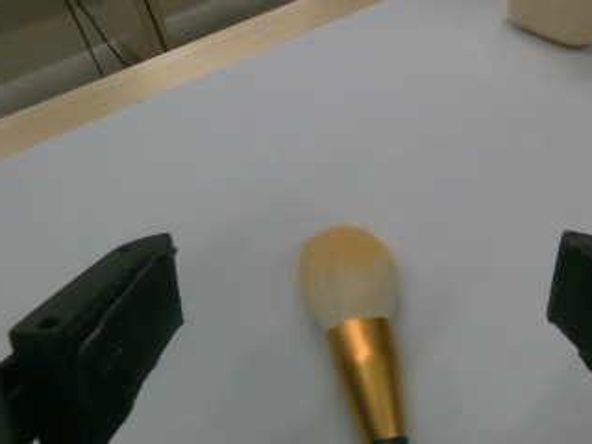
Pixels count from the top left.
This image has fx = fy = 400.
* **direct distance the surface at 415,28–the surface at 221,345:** 30.9 centimeters
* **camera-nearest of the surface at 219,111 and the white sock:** not visible
